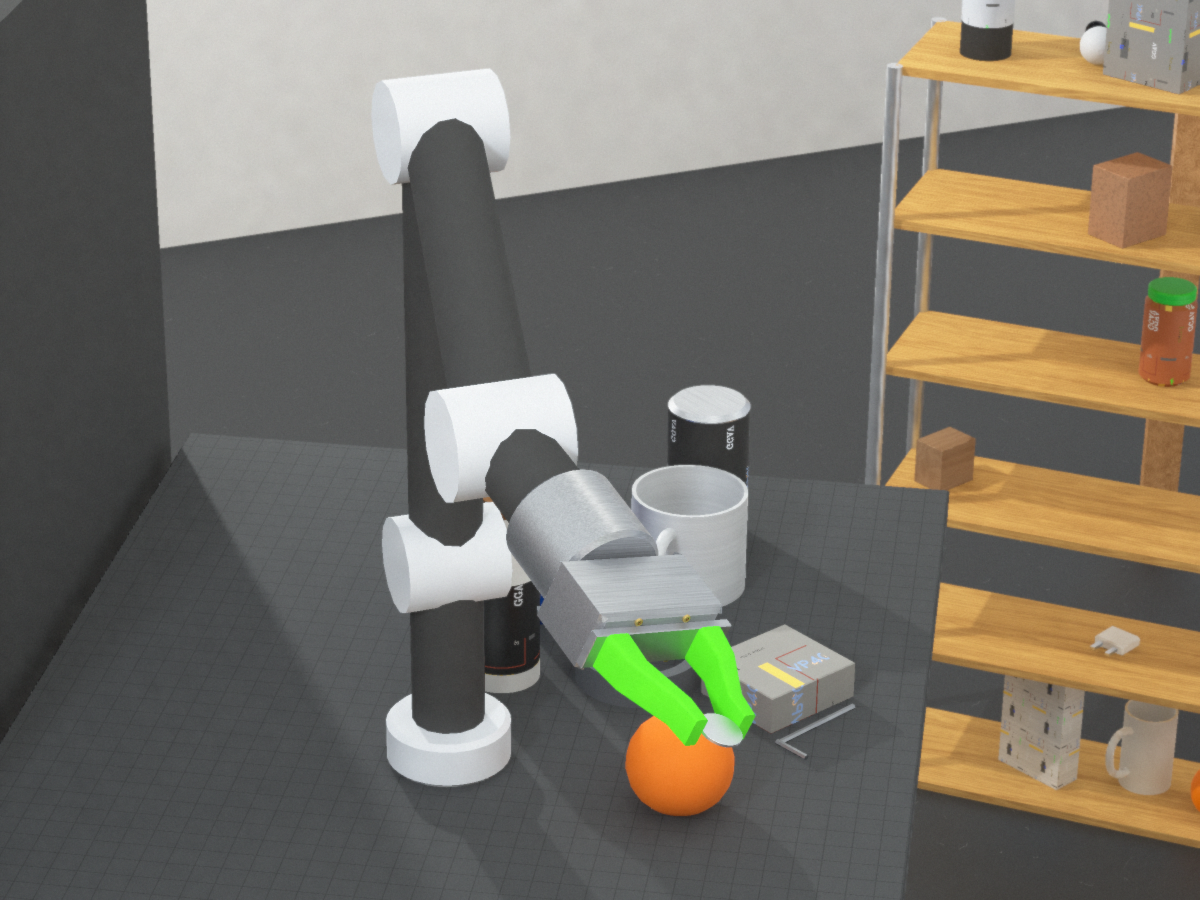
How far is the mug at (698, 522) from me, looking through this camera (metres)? Around 2.45 metres
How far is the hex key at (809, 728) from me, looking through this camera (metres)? Around 2.32 metres
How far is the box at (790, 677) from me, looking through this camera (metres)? Around 2.33 metres
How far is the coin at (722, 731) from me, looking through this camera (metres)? Around 1.73 metres
